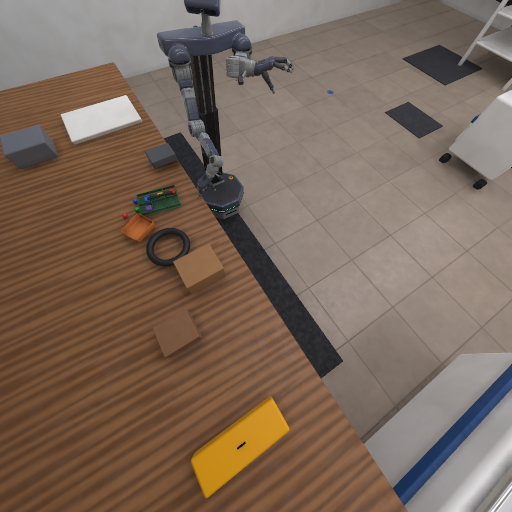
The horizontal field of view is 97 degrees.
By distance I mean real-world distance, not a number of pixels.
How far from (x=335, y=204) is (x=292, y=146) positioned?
1.103 metres

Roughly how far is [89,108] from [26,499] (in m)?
2.464

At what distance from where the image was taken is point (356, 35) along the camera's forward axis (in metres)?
4.599

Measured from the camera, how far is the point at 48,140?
5.397ft

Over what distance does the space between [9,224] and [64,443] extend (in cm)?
133.3

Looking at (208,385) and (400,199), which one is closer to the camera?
(208,385)

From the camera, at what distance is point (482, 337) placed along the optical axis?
6.948 feet

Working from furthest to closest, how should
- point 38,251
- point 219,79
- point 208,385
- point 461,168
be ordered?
point 219,79
point 461,168
point 38,251
point 208,385

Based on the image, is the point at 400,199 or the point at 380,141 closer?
the point at 400,199

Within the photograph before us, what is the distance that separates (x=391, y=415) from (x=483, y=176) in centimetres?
329.5

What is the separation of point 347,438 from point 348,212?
2.271 meters

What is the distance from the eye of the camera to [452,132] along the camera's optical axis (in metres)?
3.377

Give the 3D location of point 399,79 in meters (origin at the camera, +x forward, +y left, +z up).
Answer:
(3.950, -2.539, 3.123)

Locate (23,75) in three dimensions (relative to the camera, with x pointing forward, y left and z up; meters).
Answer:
(3.115, 3.245, 2.519)

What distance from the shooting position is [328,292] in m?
2.263

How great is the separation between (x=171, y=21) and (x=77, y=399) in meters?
5.006

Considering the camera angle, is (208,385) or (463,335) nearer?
(208,385)

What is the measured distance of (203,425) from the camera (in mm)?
1010

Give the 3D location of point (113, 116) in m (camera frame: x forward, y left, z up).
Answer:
(1.836, 1.172, 1.148)

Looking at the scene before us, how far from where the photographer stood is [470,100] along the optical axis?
3741 mm

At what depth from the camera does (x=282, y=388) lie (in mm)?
1080

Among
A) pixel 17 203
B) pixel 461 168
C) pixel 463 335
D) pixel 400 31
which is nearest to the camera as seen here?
pixel 17 203

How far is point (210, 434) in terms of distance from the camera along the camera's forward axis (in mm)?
996
